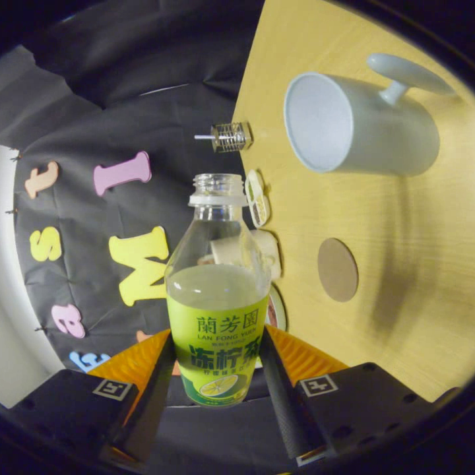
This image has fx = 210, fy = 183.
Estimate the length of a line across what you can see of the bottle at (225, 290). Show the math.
Physical size ≈ 5.2 cm
Opposite edges: (167, 290), (268, 290)
Size in pixels = 268 - 167 = 101 px
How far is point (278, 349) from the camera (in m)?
0.10
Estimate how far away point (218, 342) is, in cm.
9.9
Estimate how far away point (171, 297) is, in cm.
10.5
